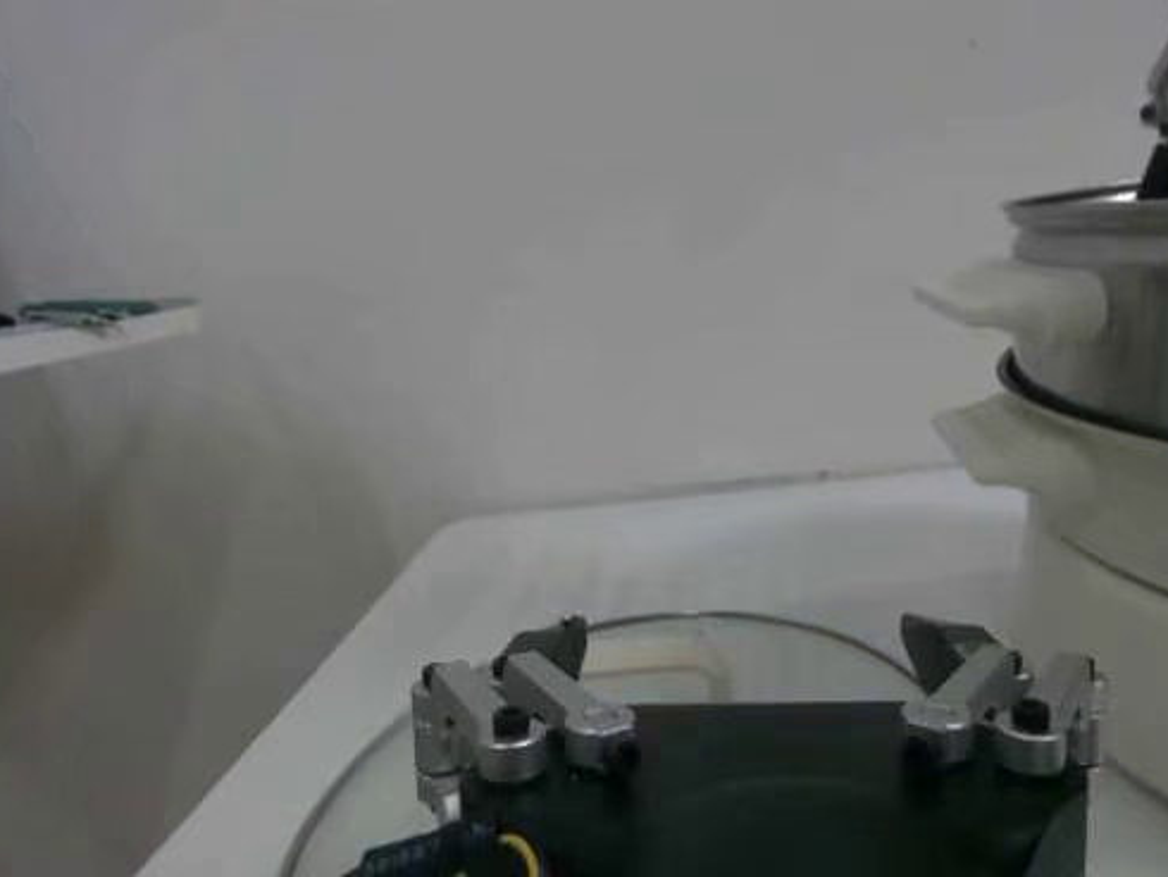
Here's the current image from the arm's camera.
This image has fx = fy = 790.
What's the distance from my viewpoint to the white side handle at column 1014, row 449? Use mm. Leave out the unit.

296

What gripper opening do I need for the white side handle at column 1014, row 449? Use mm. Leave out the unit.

30

